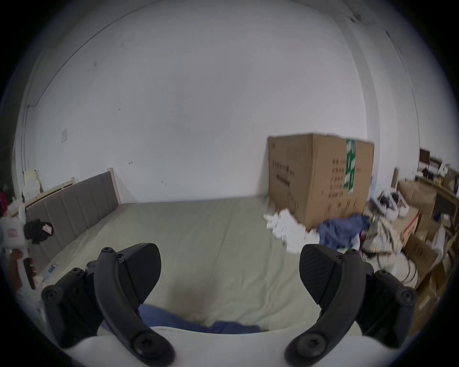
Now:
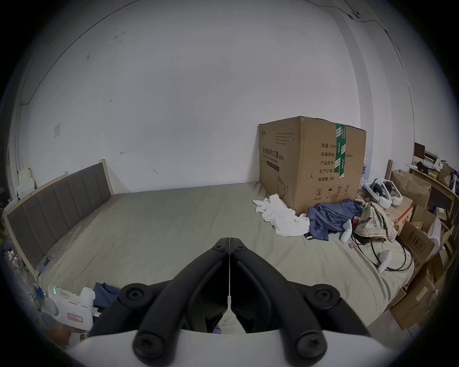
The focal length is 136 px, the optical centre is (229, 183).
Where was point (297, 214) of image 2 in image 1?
[308, 230]
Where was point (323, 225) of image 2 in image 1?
[332, 241]
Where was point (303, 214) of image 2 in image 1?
[314, 230]
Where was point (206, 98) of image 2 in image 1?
[215, 110]
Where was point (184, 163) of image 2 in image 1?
[193, 175]
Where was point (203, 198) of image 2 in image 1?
[213, 212]
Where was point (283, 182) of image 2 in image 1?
[293, 197]
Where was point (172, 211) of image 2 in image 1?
[181, 225]
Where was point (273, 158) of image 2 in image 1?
[283, 172]
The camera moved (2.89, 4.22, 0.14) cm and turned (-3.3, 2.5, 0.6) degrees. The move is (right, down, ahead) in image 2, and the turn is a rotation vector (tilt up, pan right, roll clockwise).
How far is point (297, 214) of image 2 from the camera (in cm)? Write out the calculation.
Same point in image 1: (308, 230)
Lens distortion: too large to triangulate
Estimated depth ≈ 63.0 cm
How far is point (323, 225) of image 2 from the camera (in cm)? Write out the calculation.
Same point in image 1: (332, 241)
Lens distortion: too large to triangulate
Estimated depth ≈ 50.8 cm
